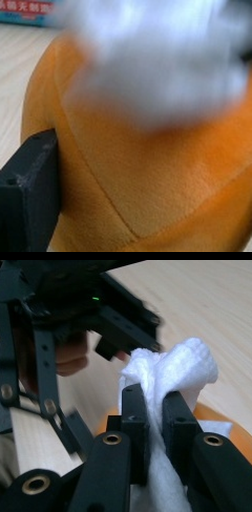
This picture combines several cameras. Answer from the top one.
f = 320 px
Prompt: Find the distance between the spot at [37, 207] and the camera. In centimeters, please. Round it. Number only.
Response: 7

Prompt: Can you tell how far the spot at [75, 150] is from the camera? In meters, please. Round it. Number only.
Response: 0.08

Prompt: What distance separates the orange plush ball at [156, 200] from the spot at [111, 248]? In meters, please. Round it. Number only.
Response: 0.02

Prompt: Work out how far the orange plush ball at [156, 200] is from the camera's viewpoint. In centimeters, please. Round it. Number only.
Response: 7

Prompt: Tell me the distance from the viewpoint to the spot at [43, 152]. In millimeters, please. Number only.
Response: 80

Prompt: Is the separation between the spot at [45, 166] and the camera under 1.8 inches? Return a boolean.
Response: False

